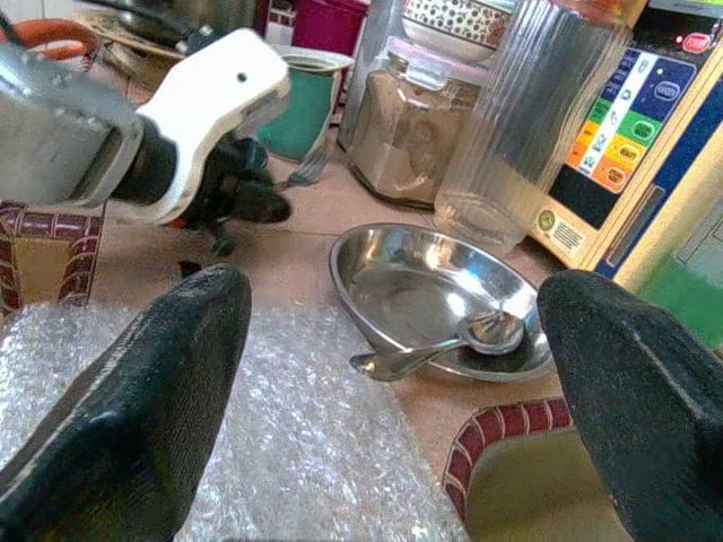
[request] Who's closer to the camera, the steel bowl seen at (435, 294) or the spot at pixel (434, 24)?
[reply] steel bowl seen at (435, 294)
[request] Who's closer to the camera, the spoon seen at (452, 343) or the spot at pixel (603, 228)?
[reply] spoon seen at (452, 343)
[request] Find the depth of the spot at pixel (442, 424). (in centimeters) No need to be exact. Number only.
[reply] 23
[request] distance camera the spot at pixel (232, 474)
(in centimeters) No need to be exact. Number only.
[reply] 16
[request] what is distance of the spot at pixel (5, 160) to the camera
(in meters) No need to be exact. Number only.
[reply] 0.18
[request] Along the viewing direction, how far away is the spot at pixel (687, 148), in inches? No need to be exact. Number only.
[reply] 12
